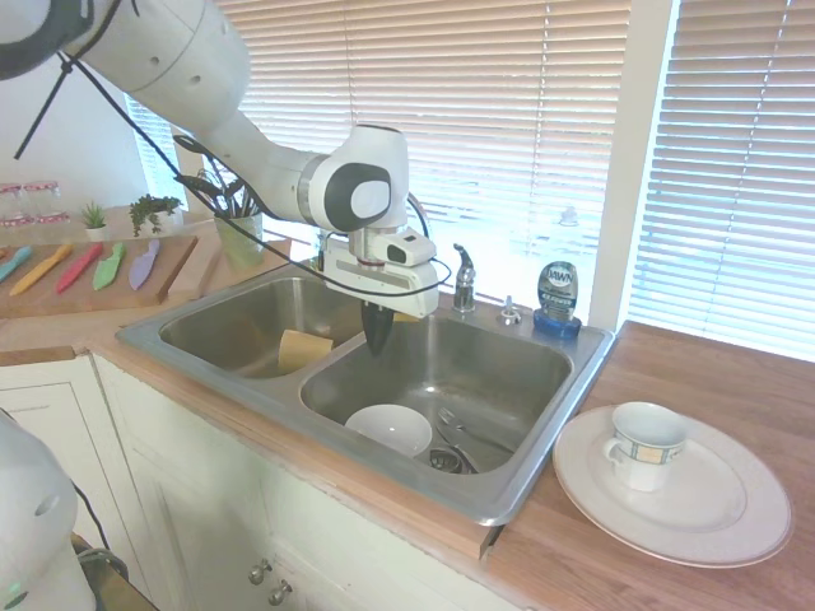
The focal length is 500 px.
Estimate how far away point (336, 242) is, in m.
0.785
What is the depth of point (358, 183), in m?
0.593
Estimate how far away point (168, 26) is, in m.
0.381
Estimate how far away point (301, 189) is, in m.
0.606
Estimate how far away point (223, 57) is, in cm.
42.0
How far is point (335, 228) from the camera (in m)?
0.613
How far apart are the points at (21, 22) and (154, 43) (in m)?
0.122
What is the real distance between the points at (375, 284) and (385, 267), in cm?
4.6
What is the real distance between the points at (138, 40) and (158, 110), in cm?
7.0
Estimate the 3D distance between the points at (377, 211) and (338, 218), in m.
0.057
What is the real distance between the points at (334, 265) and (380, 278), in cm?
9.1
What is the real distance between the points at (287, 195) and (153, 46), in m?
0.253
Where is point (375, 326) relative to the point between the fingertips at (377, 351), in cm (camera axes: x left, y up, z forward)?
0.2, 4.3, -3.0
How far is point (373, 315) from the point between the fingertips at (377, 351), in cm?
6.9
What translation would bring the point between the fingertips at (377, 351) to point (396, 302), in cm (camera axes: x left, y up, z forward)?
-3.3, 8.0, -8.4
